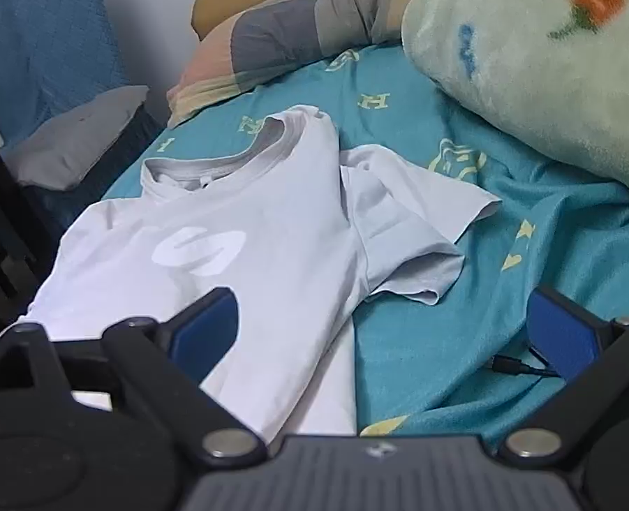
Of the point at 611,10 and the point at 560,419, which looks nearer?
the point at 560,419

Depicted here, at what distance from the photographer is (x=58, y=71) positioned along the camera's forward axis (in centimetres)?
124.8

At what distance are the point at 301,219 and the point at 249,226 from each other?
5.8 cm

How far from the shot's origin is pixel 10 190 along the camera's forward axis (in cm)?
93.9

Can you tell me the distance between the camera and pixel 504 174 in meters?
0.456

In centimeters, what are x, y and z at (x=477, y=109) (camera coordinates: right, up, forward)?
(15.9, 14.2, 47.8)

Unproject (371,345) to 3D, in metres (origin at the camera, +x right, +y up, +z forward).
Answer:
(0.037, -0.061, 0.346)

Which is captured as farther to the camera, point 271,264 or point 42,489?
point 271,264

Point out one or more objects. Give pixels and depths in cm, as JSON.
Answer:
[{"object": "white T-shirt", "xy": [236, 241], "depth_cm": 47.1}, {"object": "turquoise bedsheet", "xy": [571, 269], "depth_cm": 32.0}, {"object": "pillow", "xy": [306, 31], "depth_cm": 82.5}]

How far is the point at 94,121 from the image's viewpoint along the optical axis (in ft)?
3.612

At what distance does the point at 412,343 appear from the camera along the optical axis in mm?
336

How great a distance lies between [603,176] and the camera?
343 millimetres

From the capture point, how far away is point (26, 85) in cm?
135.0

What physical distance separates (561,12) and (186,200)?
0.425m

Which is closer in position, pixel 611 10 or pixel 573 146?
pixel 611 10

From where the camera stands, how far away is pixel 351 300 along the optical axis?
0.362m

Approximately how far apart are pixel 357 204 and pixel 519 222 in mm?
137

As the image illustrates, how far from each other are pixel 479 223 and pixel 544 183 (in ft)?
0.254
